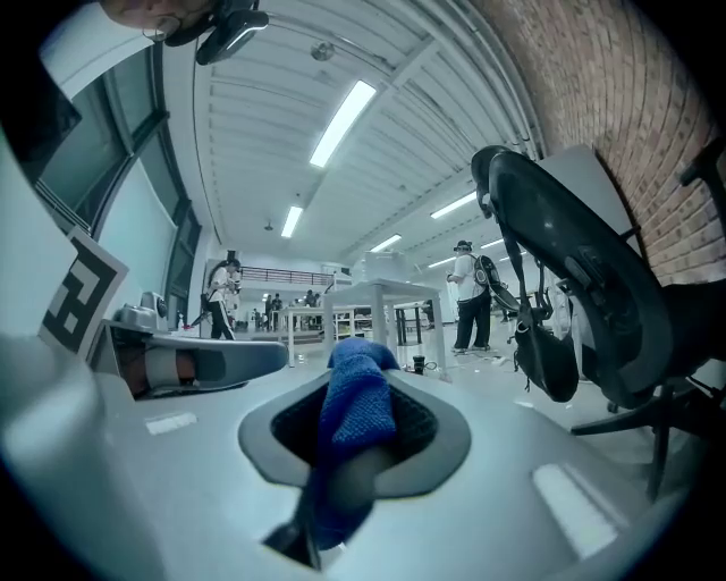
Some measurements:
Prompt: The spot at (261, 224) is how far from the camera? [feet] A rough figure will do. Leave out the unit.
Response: 12

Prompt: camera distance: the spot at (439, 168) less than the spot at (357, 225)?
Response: Yes

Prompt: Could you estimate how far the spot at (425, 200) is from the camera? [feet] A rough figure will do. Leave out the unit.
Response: 10

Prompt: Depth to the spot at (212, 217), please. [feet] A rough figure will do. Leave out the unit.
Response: 9

